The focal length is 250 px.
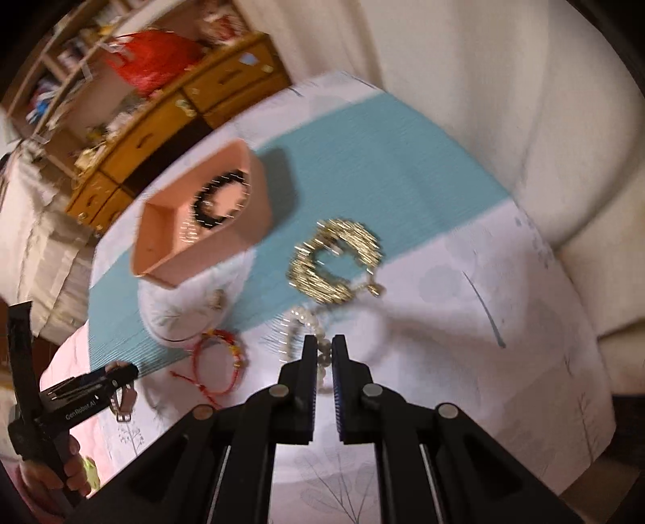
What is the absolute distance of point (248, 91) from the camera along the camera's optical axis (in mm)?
689

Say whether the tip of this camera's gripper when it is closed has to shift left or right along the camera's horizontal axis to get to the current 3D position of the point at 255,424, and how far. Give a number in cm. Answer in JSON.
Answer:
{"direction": "left", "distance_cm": 1.9}

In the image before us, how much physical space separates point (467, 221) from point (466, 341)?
9.9 centimetres

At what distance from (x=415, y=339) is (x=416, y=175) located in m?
0.150

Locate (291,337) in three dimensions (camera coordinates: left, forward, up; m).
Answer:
(0.025, 0.192, -0.048)

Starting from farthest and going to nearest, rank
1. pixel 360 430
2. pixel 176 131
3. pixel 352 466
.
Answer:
pixel 176 131, pixel 352 466, pixel 360 430

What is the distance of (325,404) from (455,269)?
0.141 m

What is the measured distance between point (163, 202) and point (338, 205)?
24.6 cm

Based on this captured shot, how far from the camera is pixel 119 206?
83.8cm

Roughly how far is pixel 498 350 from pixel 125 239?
550mm

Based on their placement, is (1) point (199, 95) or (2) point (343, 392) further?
(1) point (199, 95)

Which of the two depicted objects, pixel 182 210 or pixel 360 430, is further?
pixel 182 210

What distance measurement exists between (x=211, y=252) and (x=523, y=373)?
0.286 m

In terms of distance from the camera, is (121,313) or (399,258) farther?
(121,313)

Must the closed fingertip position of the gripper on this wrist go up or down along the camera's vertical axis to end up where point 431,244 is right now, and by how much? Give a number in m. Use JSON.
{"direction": "up", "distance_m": 0.063}

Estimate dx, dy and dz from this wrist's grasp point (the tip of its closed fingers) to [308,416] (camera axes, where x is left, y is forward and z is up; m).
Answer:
(0.006, -0.064, -0.005)

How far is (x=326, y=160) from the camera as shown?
247mm

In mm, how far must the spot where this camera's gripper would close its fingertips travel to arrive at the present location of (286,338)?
72

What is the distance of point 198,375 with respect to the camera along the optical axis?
0.205m

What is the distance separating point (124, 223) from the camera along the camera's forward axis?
14.69 inches

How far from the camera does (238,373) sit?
19.4 centimetres

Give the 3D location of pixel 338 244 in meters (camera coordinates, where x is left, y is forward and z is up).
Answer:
(-0.013, 0.206, 0.027)

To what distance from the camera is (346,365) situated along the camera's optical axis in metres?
0.090

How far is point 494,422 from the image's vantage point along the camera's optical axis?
4.81 inches

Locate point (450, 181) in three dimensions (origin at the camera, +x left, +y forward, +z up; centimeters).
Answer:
(-11.8, 19.5, 8.9)

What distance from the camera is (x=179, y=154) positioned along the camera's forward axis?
807 mm

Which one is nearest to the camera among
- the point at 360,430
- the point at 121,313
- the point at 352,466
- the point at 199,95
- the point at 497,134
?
the point at 360,430
